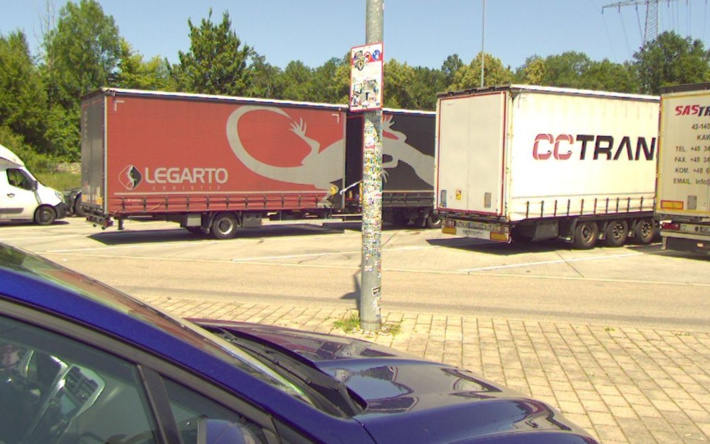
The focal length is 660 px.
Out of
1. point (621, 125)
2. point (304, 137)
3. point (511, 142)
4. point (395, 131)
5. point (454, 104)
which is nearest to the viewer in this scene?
point (511, 142)

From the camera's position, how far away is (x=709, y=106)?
1612 centimetres

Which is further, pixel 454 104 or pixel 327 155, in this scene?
pixel 327 155

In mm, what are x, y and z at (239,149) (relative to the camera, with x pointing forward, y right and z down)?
(18955, -3420, -2042)

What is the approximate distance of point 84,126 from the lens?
17.8 meters

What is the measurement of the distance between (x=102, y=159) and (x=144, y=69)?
1093 inches

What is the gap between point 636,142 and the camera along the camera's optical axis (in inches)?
758

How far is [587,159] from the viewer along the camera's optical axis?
711 inches

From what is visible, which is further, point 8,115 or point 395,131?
point 8,115

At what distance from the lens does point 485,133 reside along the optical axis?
54.6 ft

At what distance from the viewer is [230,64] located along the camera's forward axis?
43399mm

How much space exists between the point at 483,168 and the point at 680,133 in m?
4.67

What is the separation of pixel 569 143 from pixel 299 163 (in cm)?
772

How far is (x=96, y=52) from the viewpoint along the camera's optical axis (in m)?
39.1

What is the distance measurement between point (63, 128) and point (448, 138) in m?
29.2

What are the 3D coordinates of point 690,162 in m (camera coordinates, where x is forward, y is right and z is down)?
(16.51, 7.90, -1.38)

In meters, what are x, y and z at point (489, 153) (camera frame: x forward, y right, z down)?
(16.60, 3.25, -1.64)

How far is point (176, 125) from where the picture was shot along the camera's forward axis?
17733mm

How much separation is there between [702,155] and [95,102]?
15.2 meters

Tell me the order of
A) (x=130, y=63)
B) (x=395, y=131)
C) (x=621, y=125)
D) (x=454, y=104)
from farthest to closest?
(x=130, y=63) > (x=395, y=131) > (x=621, y=125) > (x=454, y=104)

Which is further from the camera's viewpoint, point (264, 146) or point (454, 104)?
point (264, 146)

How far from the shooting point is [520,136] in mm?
16508

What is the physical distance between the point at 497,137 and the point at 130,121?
31.1 feet
